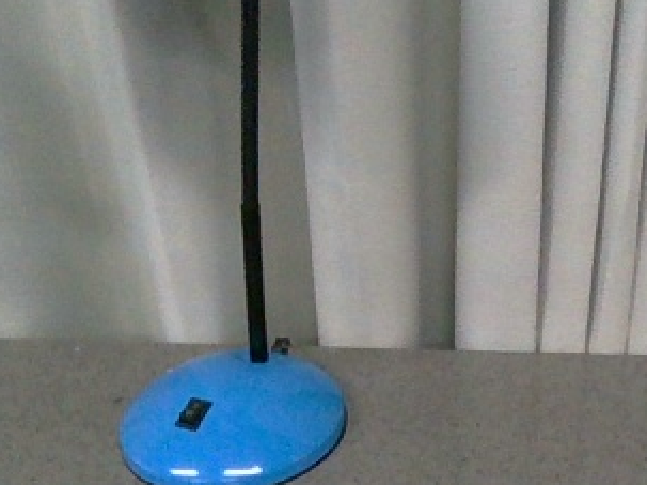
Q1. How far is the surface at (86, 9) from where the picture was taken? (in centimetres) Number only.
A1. 57.8

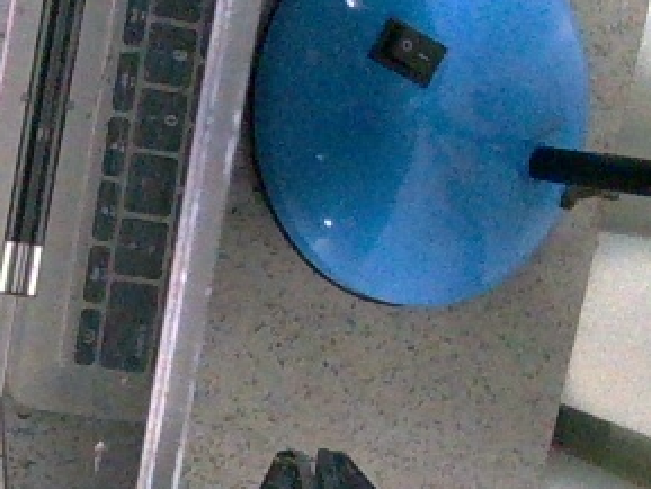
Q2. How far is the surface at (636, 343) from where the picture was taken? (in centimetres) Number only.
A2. 36.6

